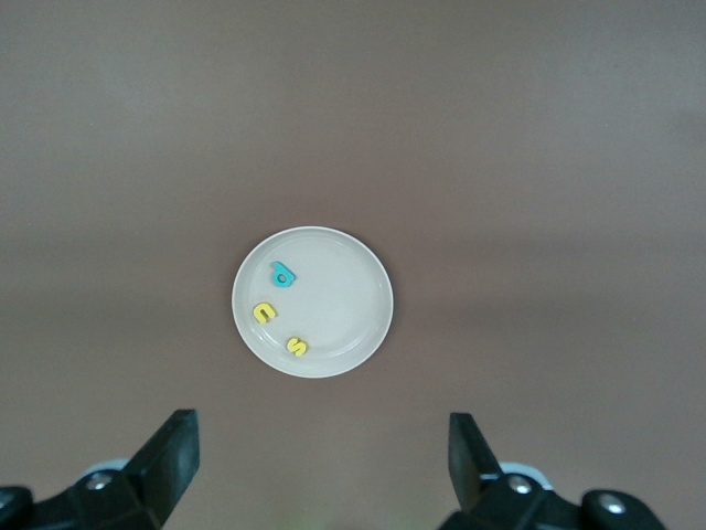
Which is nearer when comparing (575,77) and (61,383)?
(575,77)

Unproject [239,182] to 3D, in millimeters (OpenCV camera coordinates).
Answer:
(-139, -101, 512)

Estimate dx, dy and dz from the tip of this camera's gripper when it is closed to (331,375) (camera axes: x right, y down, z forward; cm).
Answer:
(-2.2, 8.8, 41.6)

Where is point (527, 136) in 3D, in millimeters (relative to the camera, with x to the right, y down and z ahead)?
(202, -153, 499)

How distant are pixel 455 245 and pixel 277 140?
24.9 centimetres

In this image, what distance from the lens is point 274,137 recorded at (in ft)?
1.635

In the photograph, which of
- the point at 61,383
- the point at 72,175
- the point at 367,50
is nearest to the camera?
the point at 367,50

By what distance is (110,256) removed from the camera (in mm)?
535

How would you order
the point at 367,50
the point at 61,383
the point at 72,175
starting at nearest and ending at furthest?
the point at 367,50
the point at 72,175
the point at 61,383

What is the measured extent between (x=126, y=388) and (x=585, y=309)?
24.70 inches

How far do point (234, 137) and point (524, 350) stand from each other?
0.458m

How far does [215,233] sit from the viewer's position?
1.732 feet

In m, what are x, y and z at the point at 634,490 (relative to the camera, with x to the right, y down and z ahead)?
(0.414, 0.332, 0.627)

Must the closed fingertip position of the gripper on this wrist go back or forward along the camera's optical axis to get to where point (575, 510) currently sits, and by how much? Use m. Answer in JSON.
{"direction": "back", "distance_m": 0.063}

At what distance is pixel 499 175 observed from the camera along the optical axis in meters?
0.511

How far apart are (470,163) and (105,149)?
43.3 cm

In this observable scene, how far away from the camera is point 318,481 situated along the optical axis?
2.052ft

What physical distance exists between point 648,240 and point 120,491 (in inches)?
24.05

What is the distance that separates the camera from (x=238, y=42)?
47.2 cm

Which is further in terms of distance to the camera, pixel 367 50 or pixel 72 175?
pixel 72 175

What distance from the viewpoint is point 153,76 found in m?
0.480

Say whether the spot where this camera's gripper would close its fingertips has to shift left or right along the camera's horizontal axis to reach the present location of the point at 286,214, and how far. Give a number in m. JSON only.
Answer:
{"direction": "left", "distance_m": 0.074}

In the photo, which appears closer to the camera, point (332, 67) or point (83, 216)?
point (332, 67)

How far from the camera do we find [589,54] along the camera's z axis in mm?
477

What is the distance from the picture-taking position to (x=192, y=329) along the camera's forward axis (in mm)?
562

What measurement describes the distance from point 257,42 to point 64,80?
22.5 centimetres

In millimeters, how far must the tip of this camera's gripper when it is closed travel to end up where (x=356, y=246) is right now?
361
